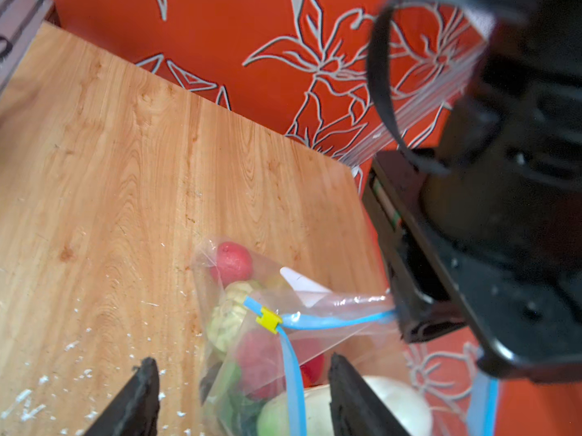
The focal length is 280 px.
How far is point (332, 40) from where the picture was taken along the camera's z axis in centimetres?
55.4

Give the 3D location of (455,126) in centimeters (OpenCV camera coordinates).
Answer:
(5.0, -2.7, 9.6)

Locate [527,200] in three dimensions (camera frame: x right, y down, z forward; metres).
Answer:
(0.065, -0.005, 0.091)

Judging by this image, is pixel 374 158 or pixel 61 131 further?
pixel 61 131

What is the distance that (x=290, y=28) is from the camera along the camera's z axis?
516mm

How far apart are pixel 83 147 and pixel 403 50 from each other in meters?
0.616

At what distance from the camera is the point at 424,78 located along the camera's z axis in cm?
66.9

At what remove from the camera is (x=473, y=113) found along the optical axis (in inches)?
3.50

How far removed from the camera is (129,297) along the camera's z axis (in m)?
0.296

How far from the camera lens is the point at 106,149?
13.85 inches

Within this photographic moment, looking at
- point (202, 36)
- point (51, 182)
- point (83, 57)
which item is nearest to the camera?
point (51, 182)

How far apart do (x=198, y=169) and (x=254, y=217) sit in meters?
0.125

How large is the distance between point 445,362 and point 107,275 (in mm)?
593

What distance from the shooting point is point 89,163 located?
327 millimetres

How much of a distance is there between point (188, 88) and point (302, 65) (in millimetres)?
246

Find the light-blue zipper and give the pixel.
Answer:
[329, 321]

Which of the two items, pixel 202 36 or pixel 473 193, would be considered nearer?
pixel 473 193

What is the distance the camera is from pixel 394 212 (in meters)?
0.138
